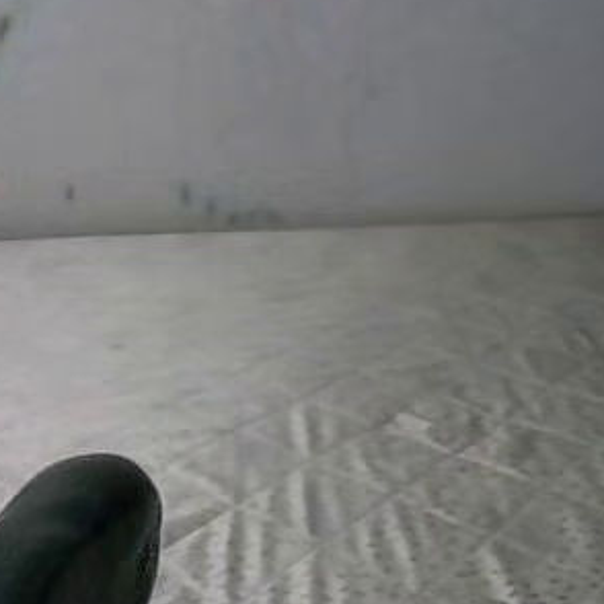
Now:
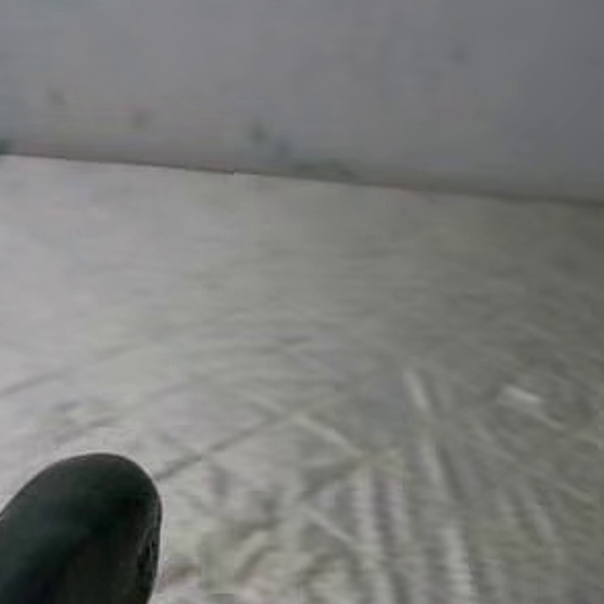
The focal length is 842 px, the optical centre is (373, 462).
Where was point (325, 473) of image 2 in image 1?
[187, 523]
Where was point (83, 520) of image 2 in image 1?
on the gripper
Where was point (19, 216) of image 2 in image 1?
out of view
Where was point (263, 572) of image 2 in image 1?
out of view
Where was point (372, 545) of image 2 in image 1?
[222, 589]
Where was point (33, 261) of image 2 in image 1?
out of view
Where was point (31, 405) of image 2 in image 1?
out of view
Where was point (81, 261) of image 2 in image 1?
out of view
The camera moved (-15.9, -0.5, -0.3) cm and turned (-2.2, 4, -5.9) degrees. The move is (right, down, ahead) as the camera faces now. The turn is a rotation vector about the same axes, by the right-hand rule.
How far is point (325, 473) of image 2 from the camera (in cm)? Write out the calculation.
Match in image 1: (187, 523)
Lens distortion: small
With the camera's turn undone = (187, 523) rotated by (2.2, -4, 5.9) degrees = (121, 469)
Shift in x = 121 - 325 = -204 px
Pixels from centre = 121 - 373 = -252 px
Depth = (focal length × move right - pixels from centre × move ahead) / shift = (842 × (-15.9) - (-252) × (-0.3)) / (-204) = (-13387.8 - 75.6) / (-204) = -13463.4 / (-204) = 66.0 cm
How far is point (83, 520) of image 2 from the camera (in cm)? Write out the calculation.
Match in image 1: it moves with the camera, so can't triangulate
Estimated depth ≈ 8.2 cm
